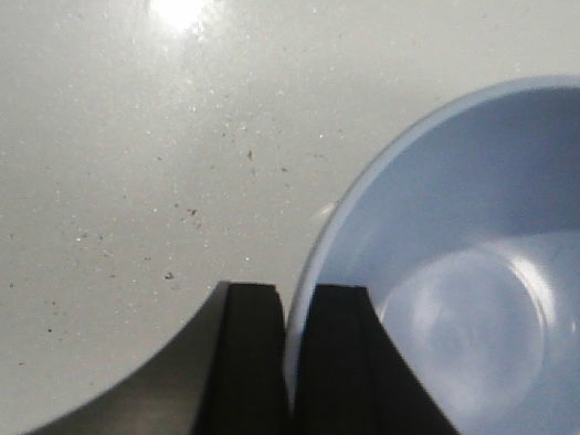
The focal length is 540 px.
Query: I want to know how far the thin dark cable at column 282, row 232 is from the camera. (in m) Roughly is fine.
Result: No thin dark cable in view, so I can't say.
